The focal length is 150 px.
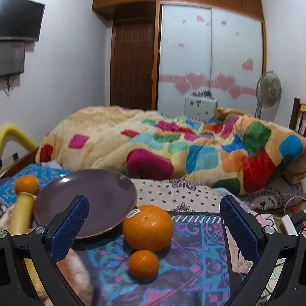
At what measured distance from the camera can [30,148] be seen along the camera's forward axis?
1.149 meters

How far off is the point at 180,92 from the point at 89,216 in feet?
6.483

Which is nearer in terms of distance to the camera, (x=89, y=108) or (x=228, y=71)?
(x=89, y=108)

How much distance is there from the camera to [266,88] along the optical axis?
1.208 meters

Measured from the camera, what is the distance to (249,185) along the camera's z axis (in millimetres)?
451

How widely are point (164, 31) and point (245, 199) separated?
212.1 centimetres

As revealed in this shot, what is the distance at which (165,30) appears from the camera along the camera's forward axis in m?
1.589

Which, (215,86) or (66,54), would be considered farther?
(215,86)

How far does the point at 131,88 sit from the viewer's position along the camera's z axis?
8.424 feet

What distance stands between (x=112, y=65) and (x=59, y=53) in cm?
128.6

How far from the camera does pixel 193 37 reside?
156.7 cm

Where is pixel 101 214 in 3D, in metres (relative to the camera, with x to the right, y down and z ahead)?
(-0.084, 0.101, 0.230)

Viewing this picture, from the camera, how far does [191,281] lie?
0.134 metres

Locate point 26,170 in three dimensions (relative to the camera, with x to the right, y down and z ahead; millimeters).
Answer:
(-366, 49, 339)

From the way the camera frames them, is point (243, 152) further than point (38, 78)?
No

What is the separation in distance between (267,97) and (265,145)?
4.099ft

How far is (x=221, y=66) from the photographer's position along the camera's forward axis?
1.660 m
